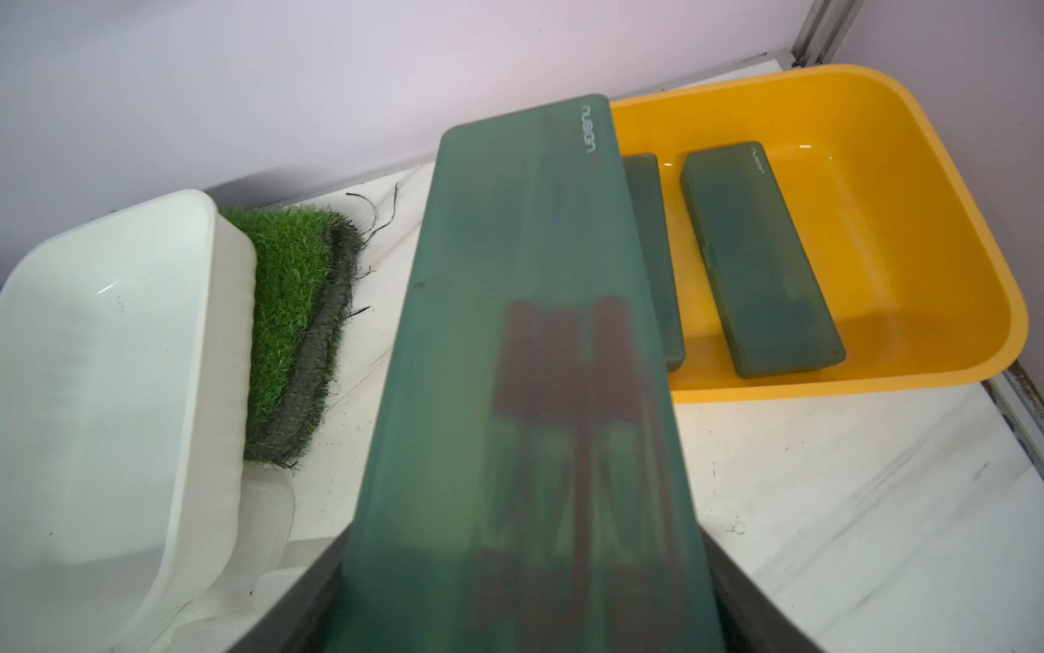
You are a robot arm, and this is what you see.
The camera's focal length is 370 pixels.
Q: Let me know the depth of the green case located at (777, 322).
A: Somewhere near 27.8 centimetres.
